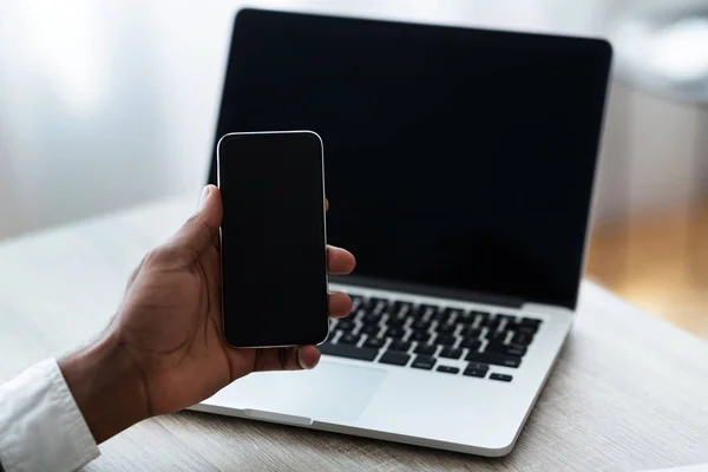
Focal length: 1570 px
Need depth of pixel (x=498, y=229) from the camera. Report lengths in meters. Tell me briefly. Depth: 1.21 metres.
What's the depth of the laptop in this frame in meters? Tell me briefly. Somewhere near 1.23 metres.
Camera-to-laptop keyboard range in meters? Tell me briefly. About 1.13 metres.
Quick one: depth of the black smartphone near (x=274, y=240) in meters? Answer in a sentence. The black smartphone near (x=274, y=240) sits about 1.02 metres away.
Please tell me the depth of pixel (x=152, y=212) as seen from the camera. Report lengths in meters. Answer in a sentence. The depth is 1.43 metres.
